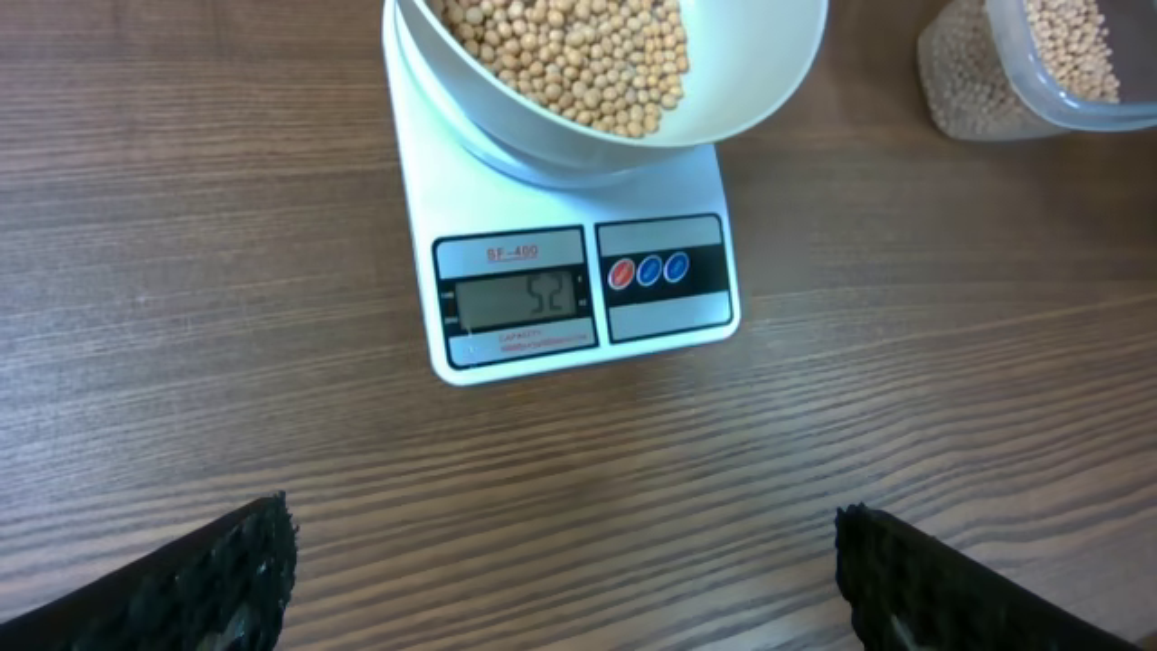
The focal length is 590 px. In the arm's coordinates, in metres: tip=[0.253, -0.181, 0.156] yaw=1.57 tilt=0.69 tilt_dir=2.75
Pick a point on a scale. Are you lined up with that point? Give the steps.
Scale: pixel (575, 263)
Spot straight below the gripper: (458, 469)
Gap right in the picture ~ 0.045 m
Gap up in the picture ~ 0.090 m
Picture right, in the arm's axes = (cos(yaw), sin(yaw)) = (cos(1.57), sin(1.57)) = (0.001, 1.000)
Picture up, in the arm's axes = (-sin(yaw), cos(yaw)) = (-1.000, 0.001)
Move = gap right * picture right + gap up * picture up = 0.045 * (0.001, 1.000) + 0.090 * (-1.000, 0.001) = (-0.090, 0.045) m
Target = tip + move = (0.253, -0.181) + (-0.090, 0.045) = (0.163, -0.136) m
Distance to move = sqrt((-0.090)**2 + 0.045**2) = 0.101 m
Lined up (within 0.02 m)? 0.101 >= 0.02, so no
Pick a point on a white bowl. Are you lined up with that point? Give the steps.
White bowl: pixel (752, 37)
Spot straight below the gripper: (458, 469)
Gap right in the picture ~ 0.105 m
Gap up in the picture ~ 0.180 m
Picture right, in the arm's axes = (cos(yaw), sin(yaw)) = (cos(1.57), sin(1.57)) = (0.001, 1.000)
Picture up, in the arm's axes = (-sin(yaw), cos(yaw)) = (-1.000, 0.001)
Move = gap right * picture right + gap up * picture up = 0.105 * (0.001, 1.000) + 0.180 * (-1.000, 0.001) = (-0.180, 0.105) m
Target = tip + move = (0.253, -0.181) + (-0.180, 0.105) = (0.073, -0.076) m
Distance to move = sqrt((-0.180)**2 + 0.105**2) = 0.208 m
Lined up (within 0.02 m)? 0.208 >= 0.02, so no
